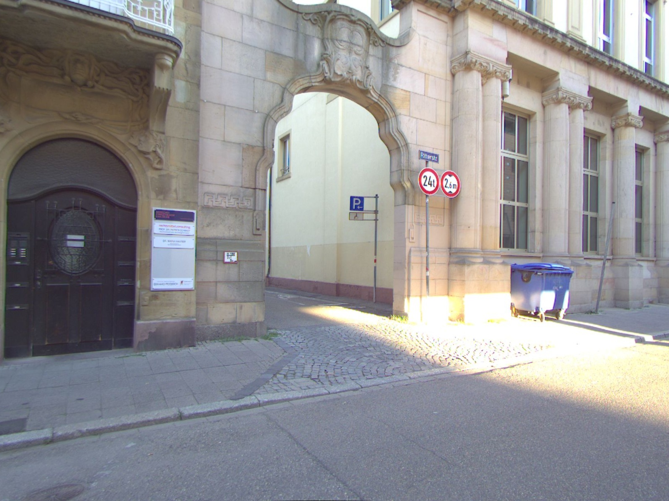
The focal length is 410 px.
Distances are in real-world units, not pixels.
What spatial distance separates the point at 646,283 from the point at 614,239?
2.91 metres

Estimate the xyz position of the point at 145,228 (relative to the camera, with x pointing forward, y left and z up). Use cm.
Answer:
(607, 281, 31)

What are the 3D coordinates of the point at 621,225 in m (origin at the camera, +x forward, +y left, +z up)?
(13.47, -9.24, 0.78)

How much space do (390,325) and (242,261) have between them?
3399 mm

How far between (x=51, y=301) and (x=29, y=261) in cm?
60

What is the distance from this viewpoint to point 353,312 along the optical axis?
9719 mm

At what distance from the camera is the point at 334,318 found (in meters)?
8.81

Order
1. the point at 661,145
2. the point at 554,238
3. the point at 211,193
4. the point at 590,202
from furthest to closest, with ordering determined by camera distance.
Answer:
1. the point at 661,145
2. the point at 590,202
3. the point at 554,238
4. the point at 211,193

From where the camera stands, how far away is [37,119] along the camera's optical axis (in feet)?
17.6

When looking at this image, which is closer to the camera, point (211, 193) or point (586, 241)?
point (211, 193)

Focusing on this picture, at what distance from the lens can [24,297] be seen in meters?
5.53

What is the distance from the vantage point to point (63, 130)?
18.6 feet

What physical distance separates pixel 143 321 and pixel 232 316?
147cm

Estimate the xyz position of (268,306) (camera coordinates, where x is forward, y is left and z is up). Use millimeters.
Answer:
(10376, 1688, -1362)

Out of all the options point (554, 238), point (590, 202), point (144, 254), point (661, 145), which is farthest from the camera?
point (661, 145)

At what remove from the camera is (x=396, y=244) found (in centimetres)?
940

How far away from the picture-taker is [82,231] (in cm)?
593

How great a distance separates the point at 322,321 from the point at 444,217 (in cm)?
380

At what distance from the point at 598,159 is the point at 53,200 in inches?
596

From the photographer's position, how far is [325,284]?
46.9 feet

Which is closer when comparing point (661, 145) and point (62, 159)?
point (62, 159)

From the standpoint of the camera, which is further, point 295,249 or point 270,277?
point 270,277

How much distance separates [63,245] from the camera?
5.82 m
